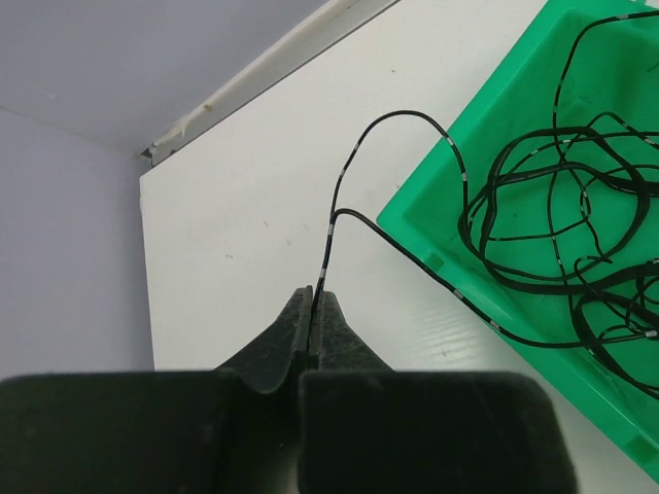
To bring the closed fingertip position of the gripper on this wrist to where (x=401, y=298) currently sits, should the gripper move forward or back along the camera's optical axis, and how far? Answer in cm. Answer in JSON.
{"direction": "forward", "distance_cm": 10.7}

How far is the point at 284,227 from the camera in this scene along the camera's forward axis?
318 millimetres

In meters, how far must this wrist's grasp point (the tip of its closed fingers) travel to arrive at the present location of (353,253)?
0.133

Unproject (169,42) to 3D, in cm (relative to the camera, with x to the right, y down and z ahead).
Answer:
(-14.0, -18.0, 34.2)

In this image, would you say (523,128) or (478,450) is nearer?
(478,450)

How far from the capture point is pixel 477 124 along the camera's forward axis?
16.2 centimetres

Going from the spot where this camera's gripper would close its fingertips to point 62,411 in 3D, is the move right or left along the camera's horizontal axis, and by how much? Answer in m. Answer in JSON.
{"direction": "left", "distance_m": 0.016}

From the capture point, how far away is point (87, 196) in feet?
1.363

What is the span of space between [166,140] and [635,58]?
0.439 metres

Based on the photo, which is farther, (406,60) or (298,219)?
(298,219)

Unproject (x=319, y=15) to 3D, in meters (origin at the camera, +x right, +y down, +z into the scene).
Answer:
(-0.011, -0.200, 0.337)

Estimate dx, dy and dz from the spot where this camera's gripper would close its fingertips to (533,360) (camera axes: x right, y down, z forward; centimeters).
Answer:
(7.7, 2.2, -0.8)

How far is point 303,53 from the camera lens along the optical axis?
1.148 feet

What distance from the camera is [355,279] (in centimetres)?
27.6

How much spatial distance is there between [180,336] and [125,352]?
2.79 inches

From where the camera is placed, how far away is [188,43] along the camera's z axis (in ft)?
1.139

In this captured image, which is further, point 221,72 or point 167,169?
point 167,169

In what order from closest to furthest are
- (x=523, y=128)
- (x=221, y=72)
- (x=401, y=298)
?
(x=523, y=128) < (x=401, y=298) < (x=221, y=72)

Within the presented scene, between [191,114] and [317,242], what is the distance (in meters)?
0.240

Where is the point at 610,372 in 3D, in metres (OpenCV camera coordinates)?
(0.126, 0.054, 0.181)

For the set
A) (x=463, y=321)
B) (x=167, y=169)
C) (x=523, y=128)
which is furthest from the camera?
(x=167, y=169)

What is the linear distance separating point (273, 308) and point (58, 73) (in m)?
0.279

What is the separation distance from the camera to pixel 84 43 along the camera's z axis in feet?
1.064

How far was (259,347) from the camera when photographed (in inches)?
3.59

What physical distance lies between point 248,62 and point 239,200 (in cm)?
13.8

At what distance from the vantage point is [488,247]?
222mm

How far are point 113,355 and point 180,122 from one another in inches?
9.94
